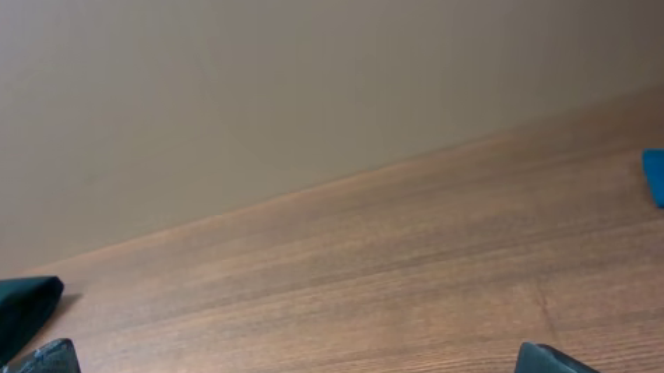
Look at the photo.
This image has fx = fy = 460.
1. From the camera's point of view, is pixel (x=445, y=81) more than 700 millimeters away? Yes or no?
no
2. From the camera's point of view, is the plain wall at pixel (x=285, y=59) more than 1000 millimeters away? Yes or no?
no
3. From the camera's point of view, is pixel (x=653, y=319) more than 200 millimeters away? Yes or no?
yes
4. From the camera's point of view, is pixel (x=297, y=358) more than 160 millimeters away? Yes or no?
yes
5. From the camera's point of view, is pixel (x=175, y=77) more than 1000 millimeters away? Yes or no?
no
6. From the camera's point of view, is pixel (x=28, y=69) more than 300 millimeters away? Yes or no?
yes
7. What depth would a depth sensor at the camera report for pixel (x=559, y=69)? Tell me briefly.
I'd say 555 millimeters.
